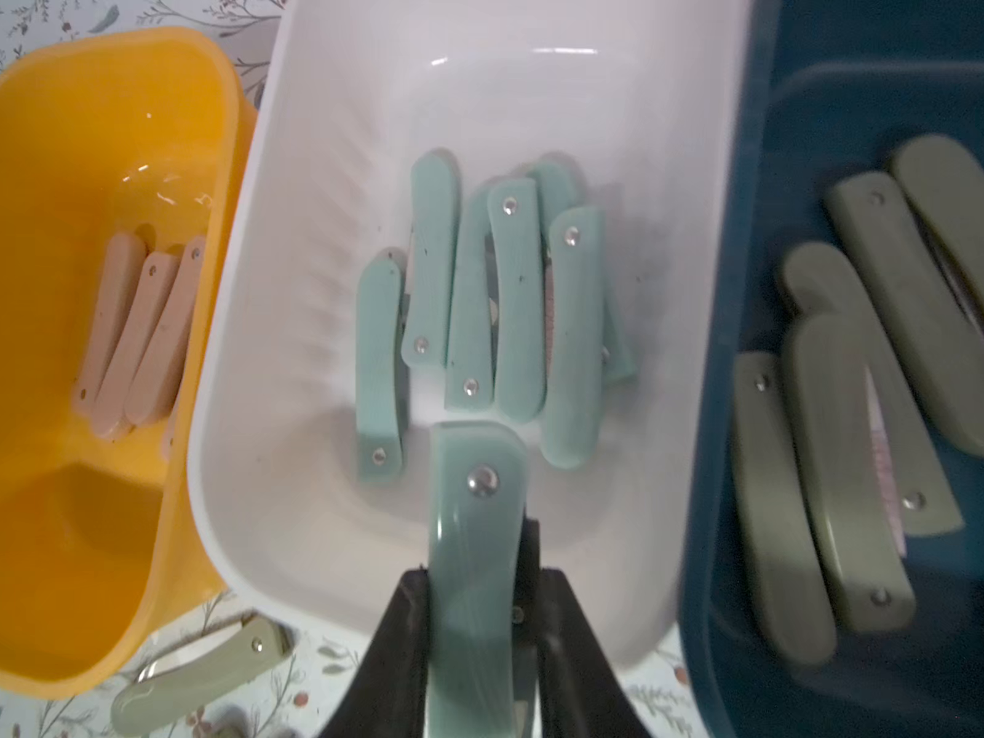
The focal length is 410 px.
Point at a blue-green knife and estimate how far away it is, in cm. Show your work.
Location: (475, 505)
Edge pixels: (429, 579), (515, 581)
Size in the image = sqrt((515 - 429)^2 + (581 - 579)^2) = 86 px
Real size ≈ 1.7 cm
Depth = focal length * real size / size in the image = 410 * 1.7 / 86 = 8.1 cm
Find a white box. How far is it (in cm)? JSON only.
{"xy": [536, 96], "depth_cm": 19.9}
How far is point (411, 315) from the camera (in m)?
0.18
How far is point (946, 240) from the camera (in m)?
0.14
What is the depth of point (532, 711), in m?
0.08
